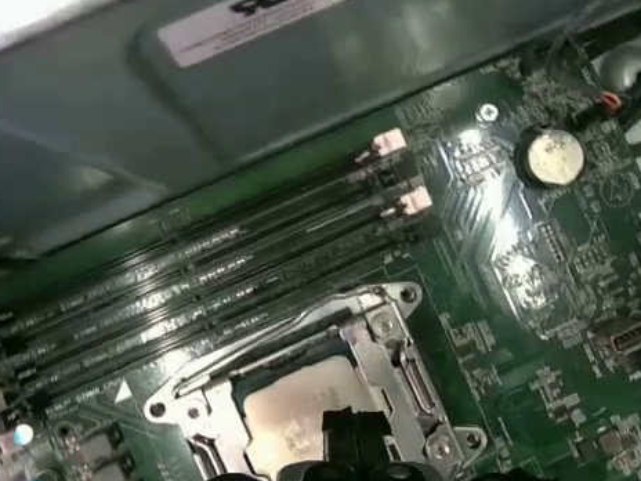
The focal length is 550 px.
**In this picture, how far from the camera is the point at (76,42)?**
6.8 cm

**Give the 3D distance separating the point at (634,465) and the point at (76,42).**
22.1 cm

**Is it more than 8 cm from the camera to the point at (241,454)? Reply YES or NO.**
YES

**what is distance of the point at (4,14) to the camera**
6.1 cm

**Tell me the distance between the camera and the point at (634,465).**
19.7 cm

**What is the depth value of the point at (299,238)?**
19.0 cm

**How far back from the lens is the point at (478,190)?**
19.4 cm

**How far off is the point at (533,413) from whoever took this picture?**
19.5 cm

